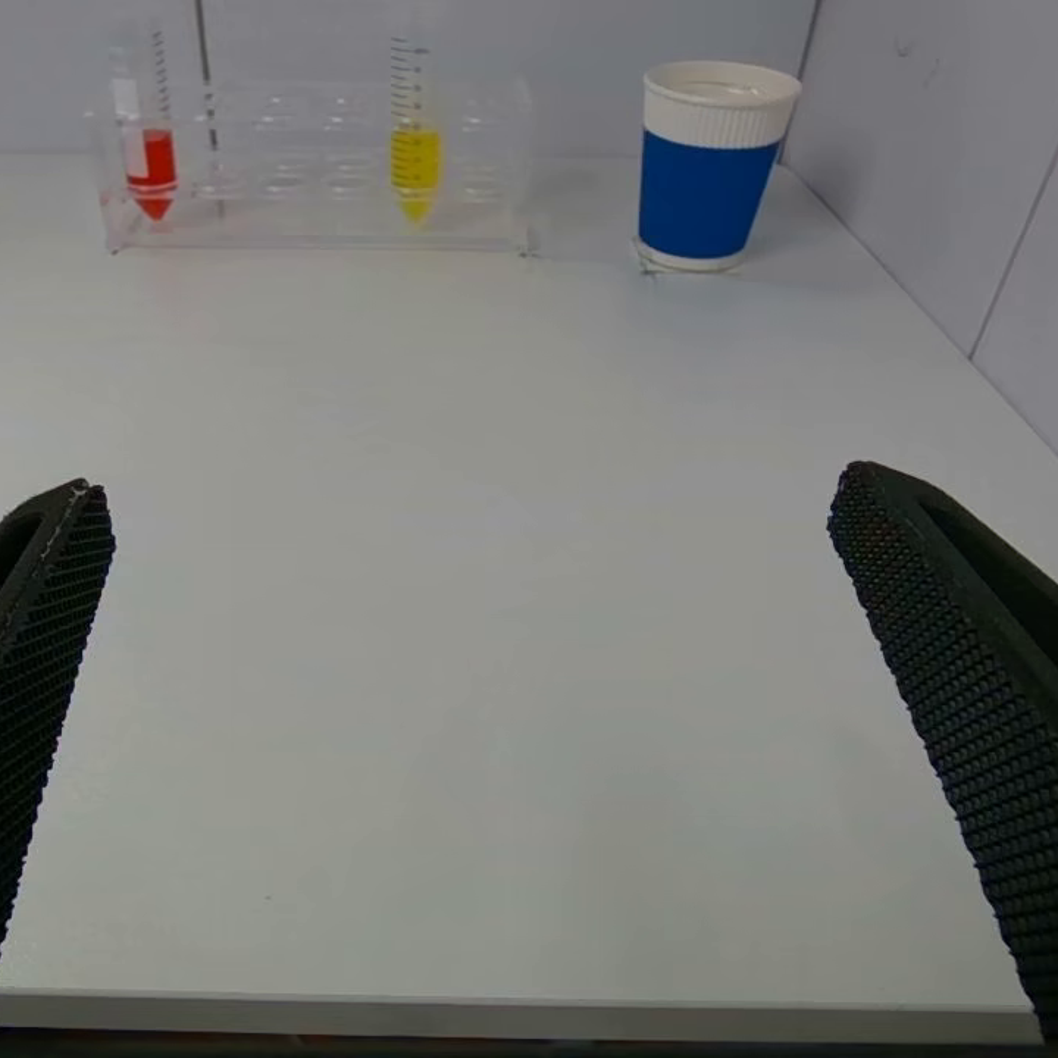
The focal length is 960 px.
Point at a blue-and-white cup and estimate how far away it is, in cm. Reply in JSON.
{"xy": [720, 105], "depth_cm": 45.5}
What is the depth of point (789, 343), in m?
0.458
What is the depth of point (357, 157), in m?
0.572
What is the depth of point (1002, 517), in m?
0.352
